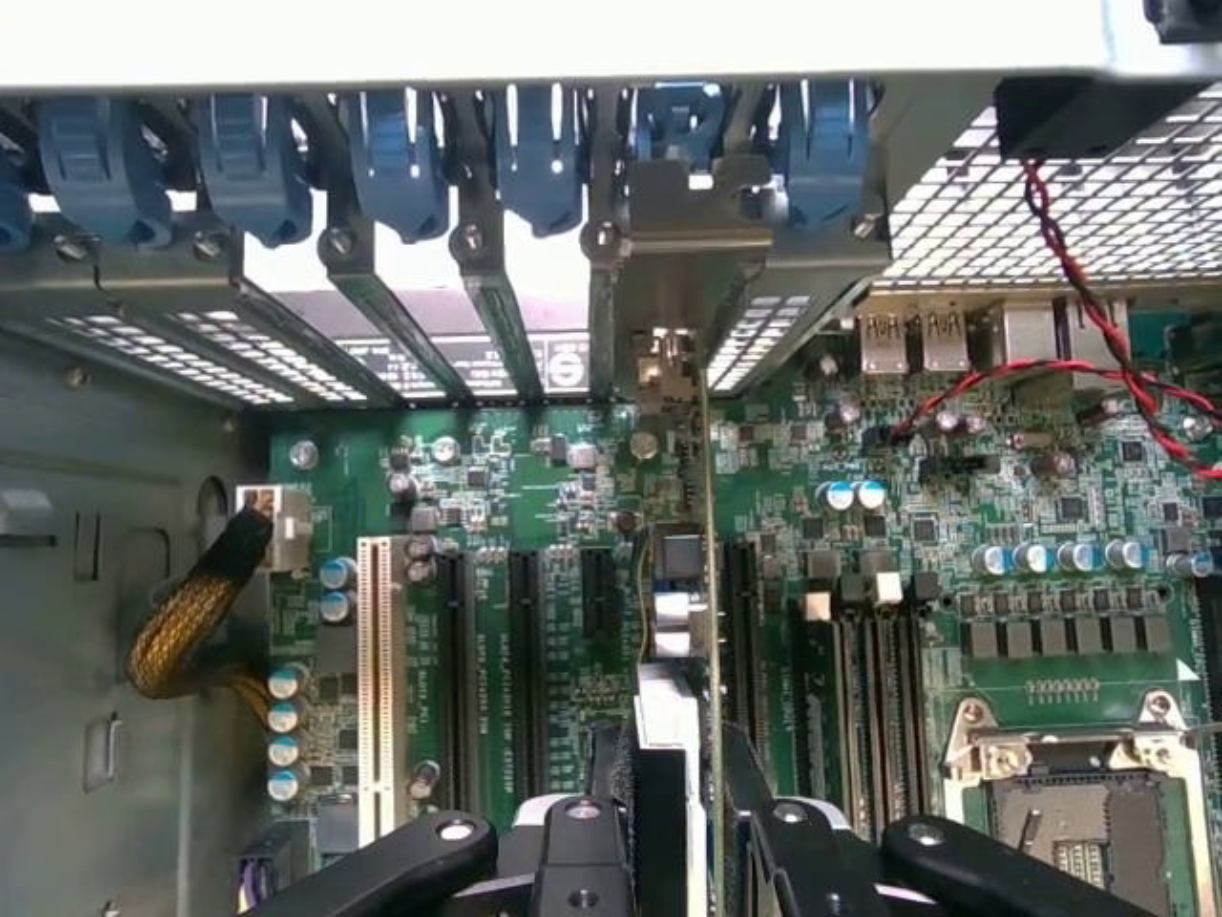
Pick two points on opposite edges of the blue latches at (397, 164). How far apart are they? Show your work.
Actual span ~ 1.1 cm
Edges: (357, 173), (437, 157)
Span in the image = sqrt((437 - 357)**2 + (173 - 157)**2) = 82 px
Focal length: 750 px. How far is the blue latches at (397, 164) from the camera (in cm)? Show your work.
Distance = focal length * actual span / span in the image = 750 * 1.1 / 82 = 10.1 cm
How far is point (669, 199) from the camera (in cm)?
11.5
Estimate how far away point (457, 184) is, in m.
0.113
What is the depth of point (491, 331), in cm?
15.1
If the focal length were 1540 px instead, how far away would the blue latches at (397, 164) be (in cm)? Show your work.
Distance = focal length * actual span / span in the image = 1540 * 1.1 / 82 = 20.7 cm
